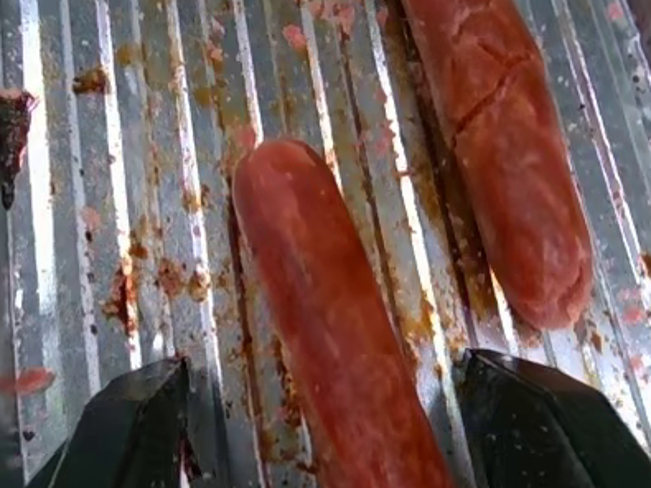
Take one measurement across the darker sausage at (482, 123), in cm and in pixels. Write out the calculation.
True size ≈ 1.9 cm
Edges: (445, 136), (552, 102)
Apparent size = √((552 − 445)² + (136 − 102)²) = 112 px
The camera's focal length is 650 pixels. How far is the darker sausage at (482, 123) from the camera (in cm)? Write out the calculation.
Depth = focal length × true size ÷ apparent size = 650 × 1.9 ÷ 112 = 11.0 cm
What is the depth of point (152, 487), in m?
0.083
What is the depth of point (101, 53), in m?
0.121
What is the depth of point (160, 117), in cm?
11.9
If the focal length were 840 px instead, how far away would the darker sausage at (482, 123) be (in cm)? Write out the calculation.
Depth = focal length × true size ÷ apparent size = 840 × 1.9 ÷ 112 = 14.2 cm
